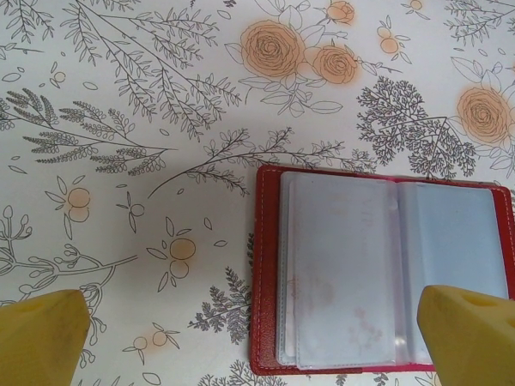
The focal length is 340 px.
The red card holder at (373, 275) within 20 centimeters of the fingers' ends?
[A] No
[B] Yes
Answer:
B
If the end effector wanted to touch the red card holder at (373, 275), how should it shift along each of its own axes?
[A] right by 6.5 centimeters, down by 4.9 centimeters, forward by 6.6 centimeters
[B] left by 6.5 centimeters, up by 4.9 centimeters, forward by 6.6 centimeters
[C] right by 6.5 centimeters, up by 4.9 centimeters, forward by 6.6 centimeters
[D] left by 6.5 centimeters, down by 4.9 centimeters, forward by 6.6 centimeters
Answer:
A
